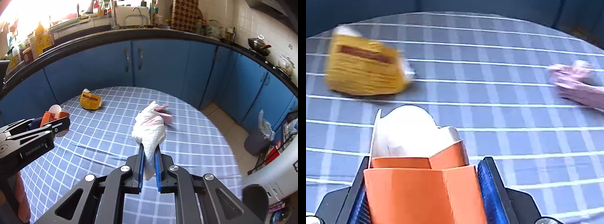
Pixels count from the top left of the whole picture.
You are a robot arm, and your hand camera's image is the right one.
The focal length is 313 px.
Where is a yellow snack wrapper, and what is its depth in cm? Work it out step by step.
Location: (366, 67)
Edges: (327, 55), (413, 75)
Size in the image = √((413 - 327)² + (75 - 55)²) = 88 px
Physical size ≈ 7.5 cm
Depth = focal length × physical size / size in the image = 313 × 7.5 / 88 = 26.7 cm
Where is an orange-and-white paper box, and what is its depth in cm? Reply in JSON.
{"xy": [427, 209], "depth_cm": 8.8}
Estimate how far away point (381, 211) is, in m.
0.09
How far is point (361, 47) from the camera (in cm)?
24.3
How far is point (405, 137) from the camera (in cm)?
10.9
